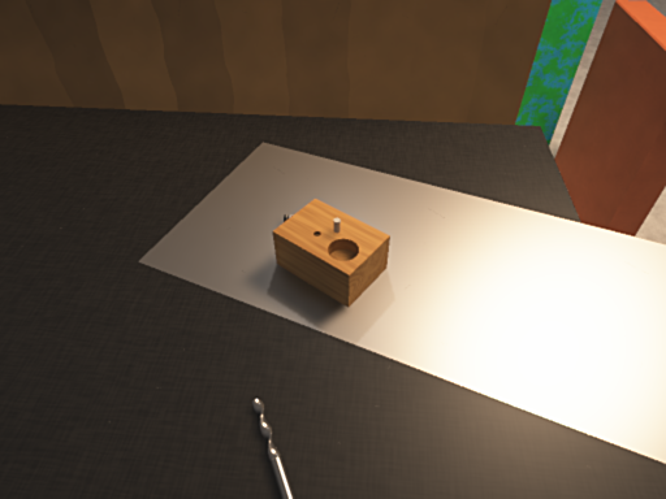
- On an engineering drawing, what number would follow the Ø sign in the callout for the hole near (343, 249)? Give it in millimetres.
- About 34 mm.
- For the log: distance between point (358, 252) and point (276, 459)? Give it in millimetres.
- About 220 mm.
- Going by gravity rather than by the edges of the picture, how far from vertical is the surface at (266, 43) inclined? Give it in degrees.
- About 0 degrees.
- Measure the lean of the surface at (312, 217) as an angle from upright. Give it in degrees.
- About 90 degrees.
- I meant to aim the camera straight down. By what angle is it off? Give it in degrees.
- About 45 degrees.
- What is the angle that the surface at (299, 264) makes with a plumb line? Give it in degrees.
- About 0 degrees.
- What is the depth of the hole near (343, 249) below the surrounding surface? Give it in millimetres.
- About 16 mm.
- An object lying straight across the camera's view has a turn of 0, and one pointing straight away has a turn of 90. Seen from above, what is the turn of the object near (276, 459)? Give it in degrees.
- About 67 degrees.
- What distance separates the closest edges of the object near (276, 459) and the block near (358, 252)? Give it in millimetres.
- About 136 mm.
